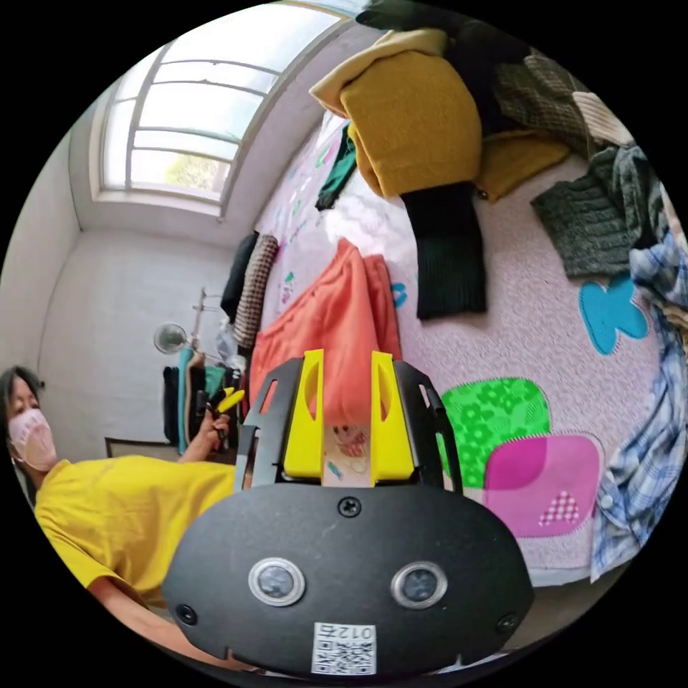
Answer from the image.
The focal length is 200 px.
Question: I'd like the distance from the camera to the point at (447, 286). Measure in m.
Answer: Looks like 0.233 m.

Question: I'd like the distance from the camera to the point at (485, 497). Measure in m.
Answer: Looks like 0.159 m.

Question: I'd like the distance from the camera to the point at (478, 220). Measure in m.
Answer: Looks like 0.206 m.

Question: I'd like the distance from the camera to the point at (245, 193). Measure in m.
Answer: Looks like 1.629 m.

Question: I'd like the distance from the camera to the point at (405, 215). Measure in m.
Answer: Looks like 0.313 m.

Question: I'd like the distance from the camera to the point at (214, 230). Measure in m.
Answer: Looks like 2.023 m.

